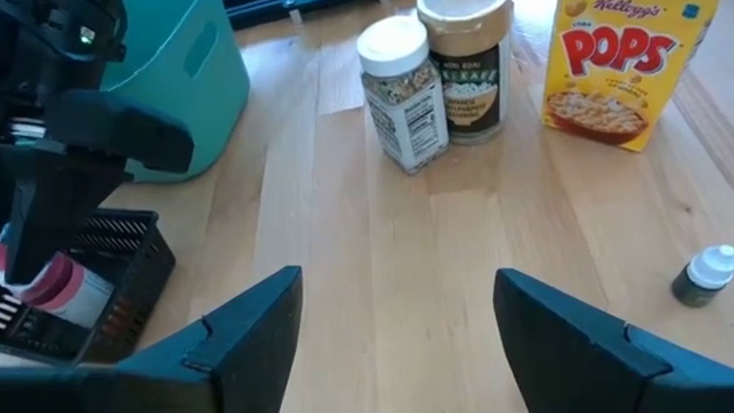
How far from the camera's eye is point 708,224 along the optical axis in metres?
0.268

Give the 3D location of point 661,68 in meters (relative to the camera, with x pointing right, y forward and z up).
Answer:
(0.172, 0.255, 0.081)

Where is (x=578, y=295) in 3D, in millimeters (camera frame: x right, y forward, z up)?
(127, 261, -53)

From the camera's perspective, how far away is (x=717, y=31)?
357mm

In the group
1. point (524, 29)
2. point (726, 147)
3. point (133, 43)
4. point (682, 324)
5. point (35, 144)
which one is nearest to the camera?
point (35, 144)

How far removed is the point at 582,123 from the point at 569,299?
268mm

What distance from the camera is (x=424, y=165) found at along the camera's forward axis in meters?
0.343

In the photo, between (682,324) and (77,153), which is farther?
(682,324)

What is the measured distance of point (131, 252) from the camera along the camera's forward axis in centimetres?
35.2

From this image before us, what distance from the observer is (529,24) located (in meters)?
0.416

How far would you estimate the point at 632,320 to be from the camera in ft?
0.807

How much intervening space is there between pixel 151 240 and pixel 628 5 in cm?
33.4

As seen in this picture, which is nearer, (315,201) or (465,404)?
(465,404)

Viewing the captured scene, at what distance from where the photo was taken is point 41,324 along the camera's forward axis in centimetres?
34.0

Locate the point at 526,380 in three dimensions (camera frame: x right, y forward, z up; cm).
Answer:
(3.3, 8.9, -3.6)

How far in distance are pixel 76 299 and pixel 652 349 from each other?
325 millimetres

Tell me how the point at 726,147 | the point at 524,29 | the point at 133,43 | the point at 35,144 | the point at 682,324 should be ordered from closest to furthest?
the point at 35,144
the point at 682,324
the point at 726,147
the point at 524,29
the point at 133,43

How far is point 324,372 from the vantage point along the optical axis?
0.269 metres

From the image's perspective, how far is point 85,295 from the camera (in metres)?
0.289

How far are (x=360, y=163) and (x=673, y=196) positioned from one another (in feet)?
0.729

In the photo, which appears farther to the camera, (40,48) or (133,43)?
(133,43)

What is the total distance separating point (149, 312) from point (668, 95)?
1.250ft

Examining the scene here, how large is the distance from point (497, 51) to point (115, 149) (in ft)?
0.755
